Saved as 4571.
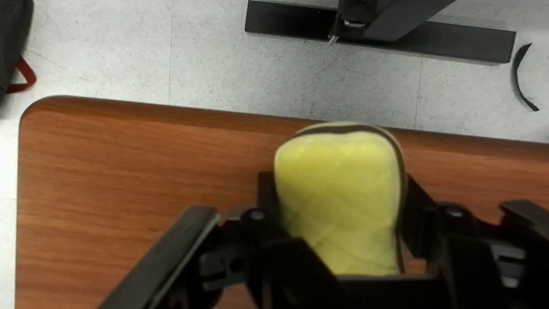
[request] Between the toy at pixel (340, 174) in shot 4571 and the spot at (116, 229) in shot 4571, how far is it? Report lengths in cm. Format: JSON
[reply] {"answer_cm": 11.7}
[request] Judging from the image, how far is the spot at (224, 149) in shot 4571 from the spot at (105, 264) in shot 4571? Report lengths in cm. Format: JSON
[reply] {"answer_cm": 8.7}
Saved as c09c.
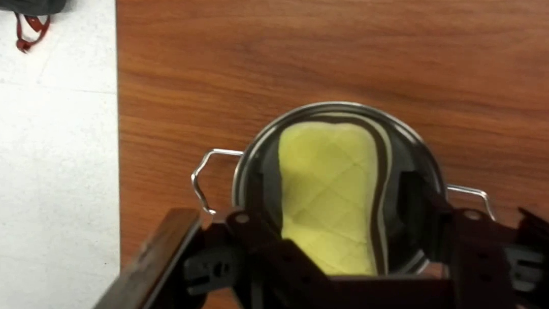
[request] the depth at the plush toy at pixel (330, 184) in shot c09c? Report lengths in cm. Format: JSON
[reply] {"answer_cm": 15.8}
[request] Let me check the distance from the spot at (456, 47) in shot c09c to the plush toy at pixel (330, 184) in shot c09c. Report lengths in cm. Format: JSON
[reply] {"answer_cm": 9.3}
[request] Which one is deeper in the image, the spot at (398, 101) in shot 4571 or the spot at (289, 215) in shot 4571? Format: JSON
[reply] {"answer": "spot at (398, 101) in shot 4571"}
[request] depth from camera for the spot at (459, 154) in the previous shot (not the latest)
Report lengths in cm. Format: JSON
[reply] {"answer_cm": 17.1}
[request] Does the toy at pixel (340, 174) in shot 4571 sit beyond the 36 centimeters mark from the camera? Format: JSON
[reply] {"answer": false}
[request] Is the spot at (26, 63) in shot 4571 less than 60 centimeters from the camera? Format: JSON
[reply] {"answer": false}
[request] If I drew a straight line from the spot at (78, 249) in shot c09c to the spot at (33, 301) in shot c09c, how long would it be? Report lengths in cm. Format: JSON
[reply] {"answer_cm": 26.6}
